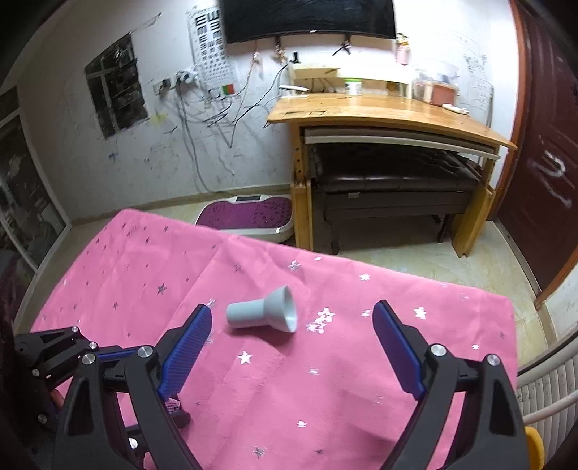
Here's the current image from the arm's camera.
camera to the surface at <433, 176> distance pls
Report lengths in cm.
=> approximately 80 cm
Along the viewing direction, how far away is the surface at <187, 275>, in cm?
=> approximately 20 cm
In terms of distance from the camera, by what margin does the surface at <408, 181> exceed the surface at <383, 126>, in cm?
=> approximately 16 cm
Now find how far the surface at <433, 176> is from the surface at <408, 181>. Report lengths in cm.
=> approximately 14 cm
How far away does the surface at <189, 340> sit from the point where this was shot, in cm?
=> approximately 8 cm
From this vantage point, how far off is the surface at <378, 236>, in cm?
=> approximately 125 cm
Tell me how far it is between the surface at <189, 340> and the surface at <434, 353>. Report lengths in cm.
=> approximately 10 cm
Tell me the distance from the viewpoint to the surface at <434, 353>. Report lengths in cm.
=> approximately 6 cm
